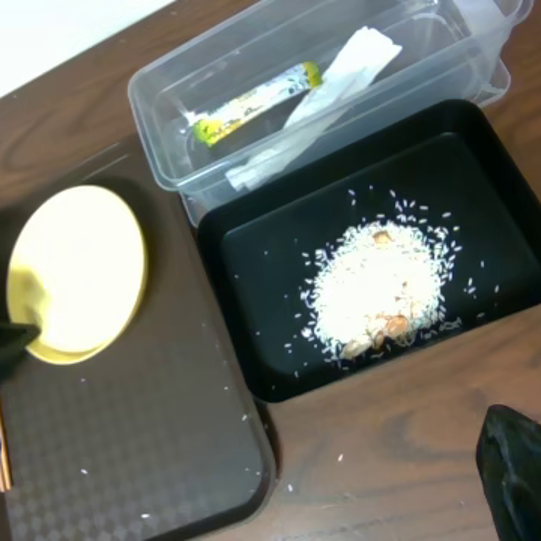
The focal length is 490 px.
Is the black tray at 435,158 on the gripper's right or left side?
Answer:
Right
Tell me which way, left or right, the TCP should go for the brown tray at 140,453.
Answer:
Left
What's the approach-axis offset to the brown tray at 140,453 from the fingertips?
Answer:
About 27.6 centimeters
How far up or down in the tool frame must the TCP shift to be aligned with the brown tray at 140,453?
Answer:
Down 28.1 centimeters
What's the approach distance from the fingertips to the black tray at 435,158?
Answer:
About 37.6 centimeters
